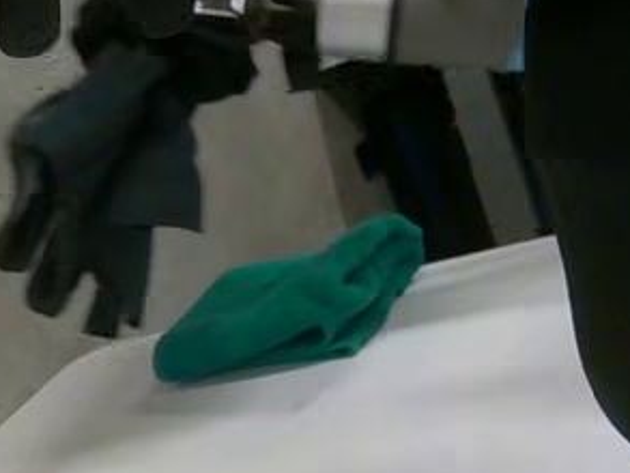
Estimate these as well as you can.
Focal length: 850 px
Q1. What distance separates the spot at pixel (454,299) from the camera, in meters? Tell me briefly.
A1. It's roughly 0.695 metres from the lens.

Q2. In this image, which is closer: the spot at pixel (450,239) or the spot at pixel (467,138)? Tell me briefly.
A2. The spot at pixel (467,138) is closer to the camera.

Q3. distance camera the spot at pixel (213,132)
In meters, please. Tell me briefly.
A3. The depth is 1.403 metres.

